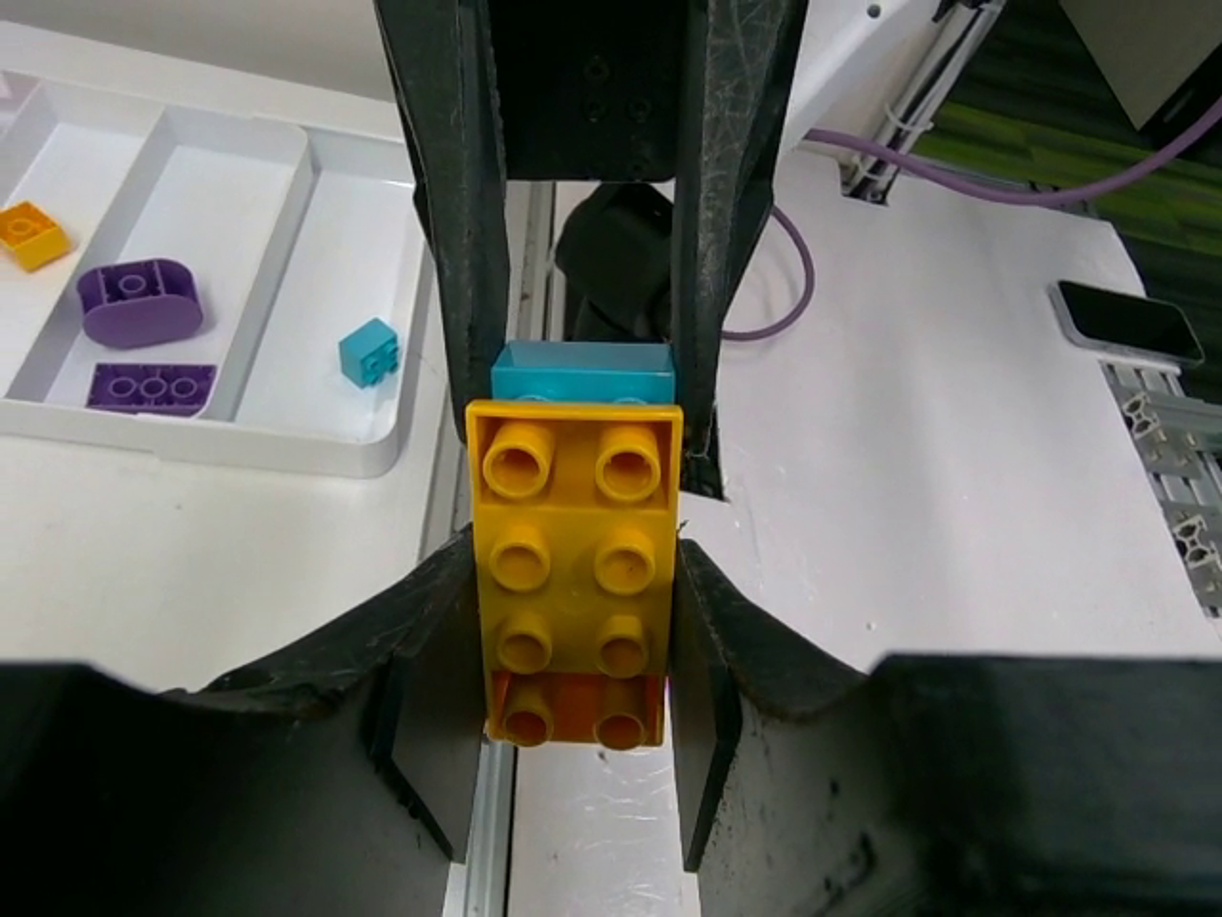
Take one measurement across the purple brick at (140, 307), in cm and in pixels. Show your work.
True size ≈ 4.8 cm
Edges: (134, 263), (146, 344)
Size in pixels = √((146 - 134)² + (344 - 263)²) = 82 px
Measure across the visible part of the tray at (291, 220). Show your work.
True size ≈ 23.5 cm
Edges: (58, 261), (424, 318)
Size in pixels = √((424 - 58)² + (318 - 261)²) = 370 px
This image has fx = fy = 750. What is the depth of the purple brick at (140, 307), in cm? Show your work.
Depth = focal length · true size / size in pixels = 750 · 4.8 / 82 = 43.9 cm
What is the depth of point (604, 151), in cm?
16.6
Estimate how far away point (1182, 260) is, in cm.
232.4
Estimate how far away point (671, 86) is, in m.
0.155
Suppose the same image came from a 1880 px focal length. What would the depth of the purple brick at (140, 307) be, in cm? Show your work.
Depth = focal length · true size / size in pixels = 1880 · 4.8 / 82 = 110.0 cm
